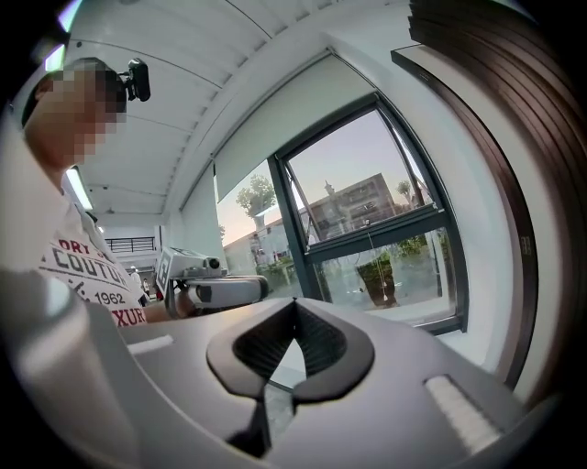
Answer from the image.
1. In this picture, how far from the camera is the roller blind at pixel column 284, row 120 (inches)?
Its depth is about 35.2 in.
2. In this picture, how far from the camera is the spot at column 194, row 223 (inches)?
Its depth is about 72.5 in.
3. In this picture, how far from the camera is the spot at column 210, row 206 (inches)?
Its depth is about 59.6 in.
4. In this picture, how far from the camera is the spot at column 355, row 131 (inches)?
Its depth is about 28.4 in.
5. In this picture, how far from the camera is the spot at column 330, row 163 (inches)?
Its depth is about 32.3 in.
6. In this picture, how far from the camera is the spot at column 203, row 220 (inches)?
Its depth is about 64.9 in.
